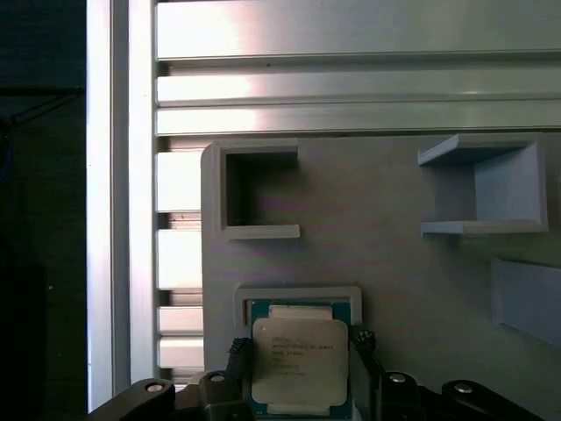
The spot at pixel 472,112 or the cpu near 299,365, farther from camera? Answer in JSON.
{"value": "spot at pixel 472,112"}
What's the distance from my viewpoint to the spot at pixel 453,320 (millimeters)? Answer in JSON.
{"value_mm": 168}
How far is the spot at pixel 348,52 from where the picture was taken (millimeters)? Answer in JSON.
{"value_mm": 179}
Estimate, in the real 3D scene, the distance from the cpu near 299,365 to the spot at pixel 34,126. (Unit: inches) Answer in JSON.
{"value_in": 47.9}
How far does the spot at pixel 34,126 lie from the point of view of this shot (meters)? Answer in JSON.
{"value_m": 1.046}
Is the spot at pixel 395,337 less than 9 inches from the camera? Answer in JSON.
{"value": true}
